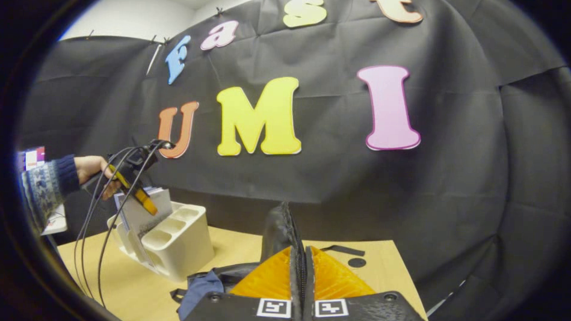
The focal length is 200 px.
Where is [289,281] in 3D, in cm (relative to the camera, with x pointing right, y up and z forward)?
(0.1, -7.2, 8.6)

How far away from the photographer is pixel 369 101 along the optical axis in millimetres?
518

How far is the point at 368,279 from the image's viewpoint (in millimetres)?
388

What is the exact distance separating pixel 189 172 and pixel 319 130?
600mm

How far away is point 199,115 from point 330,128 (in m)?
0.577

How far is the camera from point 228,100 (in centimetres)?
73.9

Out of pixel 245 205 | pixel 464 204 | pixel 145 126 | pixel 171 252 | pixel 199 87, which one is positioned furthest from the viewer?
pixel 145 126

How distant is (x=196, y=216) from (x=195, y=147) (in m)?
0.419

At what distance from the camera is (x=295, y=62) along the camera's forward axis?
63.3cm

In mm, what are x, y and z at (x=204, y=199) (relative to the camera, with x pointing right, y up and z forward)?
(-347, -183, 784)

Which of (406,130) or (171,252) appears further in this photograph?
(406,130)

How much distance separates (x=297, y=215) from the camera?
0.635 metres

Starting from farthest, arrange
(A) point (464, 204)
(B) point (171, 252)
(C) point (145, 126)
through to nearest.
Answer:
(C) point (145, 126)
(A) point (464, 204)
(B) point (171, 252)

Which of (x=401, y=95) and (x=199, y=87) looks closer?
(x=401, y=95)

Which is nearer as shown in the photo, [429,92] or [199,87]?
[429,92]

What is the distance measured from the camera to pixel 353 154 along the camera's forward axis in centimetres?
54.2

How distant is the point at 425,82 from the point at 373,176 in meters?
0.374

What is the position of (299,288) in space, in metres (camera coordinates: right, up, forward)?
(0.006, -0.072, 0.079)

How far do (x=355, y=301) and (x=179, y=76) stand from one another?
1184 mm

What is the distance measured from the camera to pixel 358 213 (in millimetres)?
572

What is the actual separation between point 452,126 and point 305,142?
0.464 metres

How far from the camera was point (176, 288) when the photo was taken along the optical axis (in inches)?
13.13

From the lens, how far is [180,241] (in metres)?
0.402
